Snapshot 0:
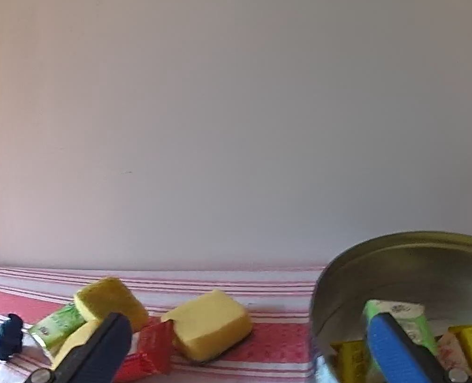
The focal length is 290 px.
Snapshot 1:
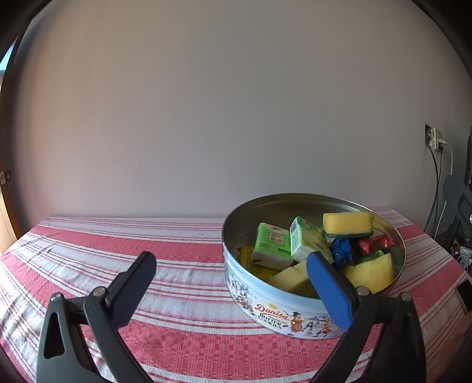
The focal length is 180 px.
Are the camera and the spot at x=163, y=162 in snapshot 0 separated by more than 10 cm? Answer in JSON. {"estimate": true}
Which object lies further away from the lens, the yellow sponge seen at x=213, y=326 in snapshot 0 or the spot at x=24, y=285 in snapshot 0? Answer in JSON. {"estimate": "spot at x=24, y=285 in snapshot 0"}
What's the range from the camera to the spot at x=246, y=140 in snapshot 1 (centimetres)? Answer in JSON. {"estimate_cm": 38.8}
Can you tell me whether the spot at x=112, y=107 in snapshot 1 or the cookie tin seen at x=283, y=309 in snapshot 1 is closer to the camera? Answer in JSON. {"estimate": "cookie tin seen at x=283, y=309 in snapshot 1"}
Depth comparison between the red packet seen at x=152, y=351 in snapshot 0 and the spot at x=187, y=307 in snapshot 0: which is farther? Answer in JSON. {"estimate": "spot at x=187, y=307 in snapshot 0"}
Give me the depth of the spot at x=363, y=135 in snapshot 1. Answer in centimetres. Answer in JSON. {"estimate_cm": 37.9}
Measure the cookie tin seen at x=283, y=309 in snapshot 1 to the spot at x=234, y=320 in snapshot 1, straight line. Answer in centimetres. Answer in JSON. {"estimate_cm": 6.9}
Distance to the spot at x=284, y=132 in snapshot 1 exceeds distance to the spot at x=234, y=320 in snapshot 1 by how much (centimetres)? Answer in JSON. {"estimate_cm": 22.1}
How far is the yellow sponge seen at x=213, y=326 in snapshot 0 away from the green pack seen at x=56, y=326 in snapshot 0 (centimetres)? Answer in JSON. {"estimate_cm": 15.7}
